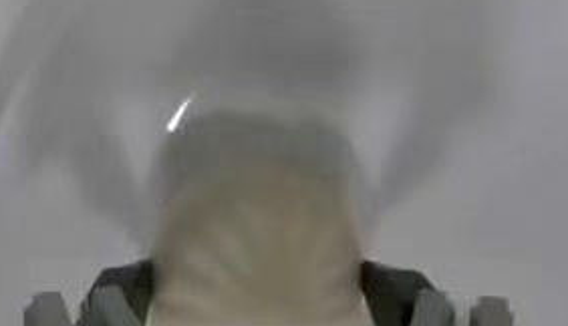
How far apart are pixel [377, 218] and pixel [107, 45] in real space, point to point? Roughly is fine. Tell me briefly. Approximately 0.12 metres.
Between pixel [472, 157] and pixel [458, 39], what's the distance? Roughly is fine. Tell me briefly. Somewhere around 0.05 metres.
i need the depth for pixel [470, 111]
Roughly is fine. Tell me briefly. Close to 0.26 metres.
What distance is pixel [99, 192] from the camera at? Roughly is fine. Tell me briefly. 0.24 metres.
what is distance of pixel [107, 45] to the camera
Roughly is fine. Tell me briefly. Depth: 0.23 metres.
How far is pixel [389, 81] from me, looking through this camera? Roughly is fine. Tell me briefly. Approximately 0.25 metres.
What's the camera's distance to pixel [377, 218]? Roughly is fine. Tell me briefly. 0.26 metres or so.
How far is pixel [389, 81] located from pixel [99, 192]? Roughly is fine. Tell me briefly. I get 0.12 metres.
